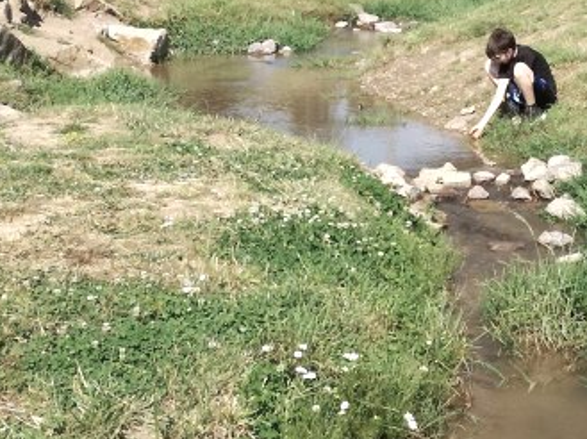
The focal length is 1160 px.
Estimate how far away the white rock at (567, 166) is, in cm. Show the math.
Endpoints: (547, 167), (582, 167)
Physical size ≈ 30.8 cm
Size in pixels = 582 − 547 = 35 px
Distance from the camera = focal length × physical size ÷ size in pixels = 1160 × 30.8 ÷ 35 = 1020.8 cm
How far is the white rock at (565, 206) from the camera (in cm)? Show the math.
Endpoints: (551, 200), (584, 217)
Physical size ≈ 29.3 cm
Size in pixels = √((584 − 551)² + (217 − 200)²) = 37 px
Distance from the camera = focal length × physical size ÷ size in pixels = 1160 × 29.3 ÷ 37 = 918.6 cm
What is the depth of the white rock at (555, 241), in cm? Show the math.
Endpoints: (537, 240), (573, 239)
Physical size ≈ 26.5 cm
Size in pixels = √((573 − 537)² + (240 − 239)²) = 36 px
Distance from the camera = focal length × physical size ÷ size in pixels = 1160 × 26.5 ÷ 36 = 853.9 cm
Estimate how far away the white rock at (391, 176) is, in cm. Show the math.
Endpoints: (373, 168), (409, 186)
Physical size ≈ 35.4 cm
Size in pixels = √((409 − 373)² + (186 − 168)²) = 40 px
Distance from the camera = focal length × physical size ÷ size in pixels = 1160 × 35.4 ÷ 40 = 1026.6 cm
